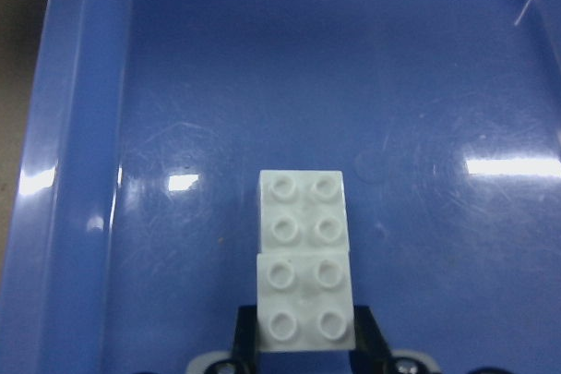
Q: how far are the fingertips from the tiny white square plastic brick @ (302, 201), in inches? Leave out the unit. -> 2.0
